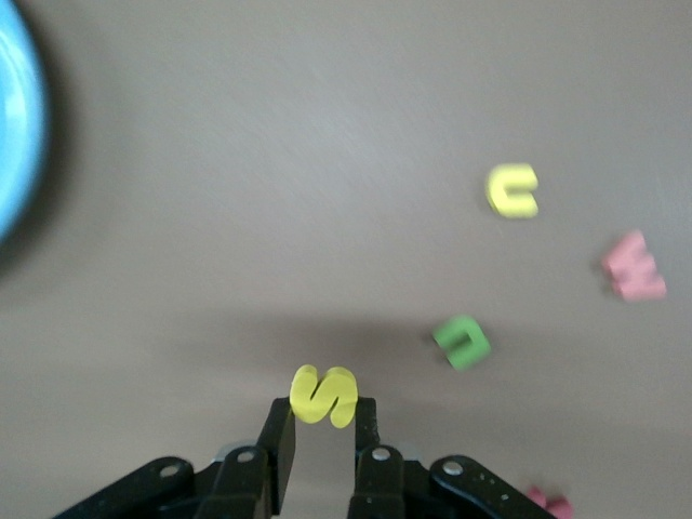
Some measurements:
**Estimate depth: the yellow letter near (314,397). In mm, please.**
150

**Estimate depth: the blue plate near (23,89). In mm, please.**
200

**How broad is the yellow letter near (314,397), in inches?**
0.9

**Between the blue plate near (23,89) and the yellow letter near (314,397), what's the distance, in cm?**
20.2

